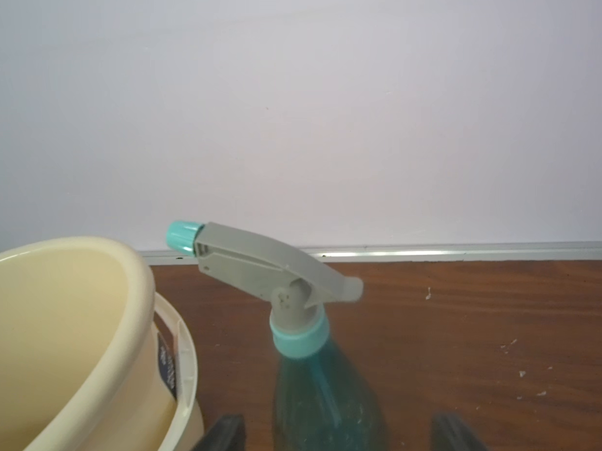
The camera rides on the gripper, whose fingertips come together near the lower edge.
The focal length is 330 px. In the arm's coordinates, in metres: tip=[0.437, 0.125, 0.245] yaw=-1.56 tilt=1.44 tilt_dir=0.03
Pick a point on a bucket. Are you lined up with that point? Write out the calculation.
Bucket: pixel (19, 416)
Going straight down, the gripper lands: below the picture
Offset right in the picture ~ -0.290 m
Offset up in the picture ~ 0.105 m
Picture right, in the arm's axes = (cos(yaw), sin(yaw)) = (cos(-1.56), sin(-1.56)) = (0.011, -1.000)
Picture up, in the arm's axes = (-sin(yaw), cos(yaw)) = (1.000, 0.011)
Move = offset right * picture right + offset up * picture up = -0.290 * (0.011, -1.000) + 0.105 * (1.000, 0.011) = (0.102, 0.291) m
Target = tip + move = (0.437, 0.125) + (0.102, 0.291) = (0.539, 0.416) m
Length of the move = sqrt(0.102**2 + 0.291**2) = 0.308 m
Lined up (within 0.02 m)? 0.308 >= 0.02, so no
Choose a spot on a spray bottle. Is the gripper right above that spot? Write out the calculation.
Spray bottle: pixel (328, 422)
Going straight down, the gripper lands: below the picture
Offset right in the picture ~ -0.011 m
Offset up in the picture ~ 0.061 m
Picture right, in the arm's axes = (cos(yaw), sin(yaw)) = (cos(-1.56), sin(-1.56)) = (0.011, -1.000)
Picture up, in the arm's axes = (-sin(yaw), cos(yaw)) = (1.000, 0.011)
Move = offset right * picture right + offset up * picture up = -0.011 * (0.011, -1.000) + 0.061 * (1.000, 0.011) = (0.061, 0.012) m
Target = tip + move = (0.437, 0.125) + (0.061, 0.012) = (0.498, 0.137) m
Length of the move = sqrt(0.061**2 + 0.012**2) = 0.062 m
Lined up (within 0.02 m)? 0.062 >= 0.02, so no
